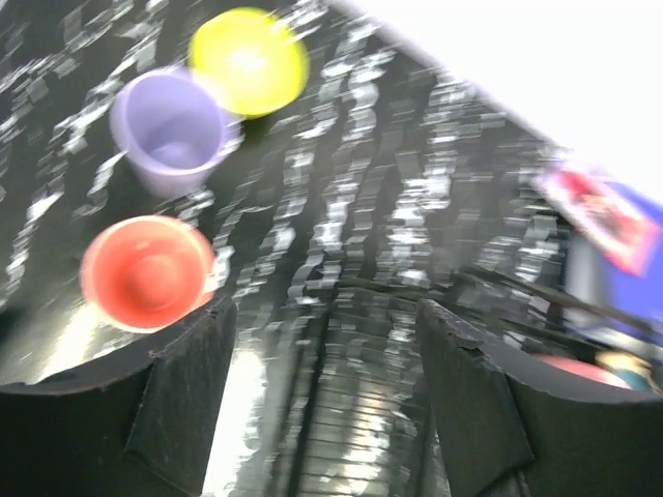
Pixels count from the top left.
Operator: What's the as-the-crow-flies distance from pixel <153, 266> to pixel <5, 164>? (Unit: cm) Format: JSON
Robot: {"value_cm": 16}
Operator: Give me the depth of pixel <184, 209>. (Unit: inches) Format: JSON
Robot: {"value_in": 17}
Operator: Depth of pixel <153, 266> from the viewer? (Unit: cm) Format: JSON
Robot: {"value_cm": 41}
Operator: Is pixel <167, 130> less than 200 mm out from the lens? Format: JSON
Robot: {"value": false}
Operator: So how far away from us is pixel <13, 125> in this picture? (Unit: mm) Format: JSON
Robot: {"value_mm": 387}
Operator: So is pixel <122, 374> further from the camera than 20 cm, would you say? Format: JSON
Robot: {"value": false}
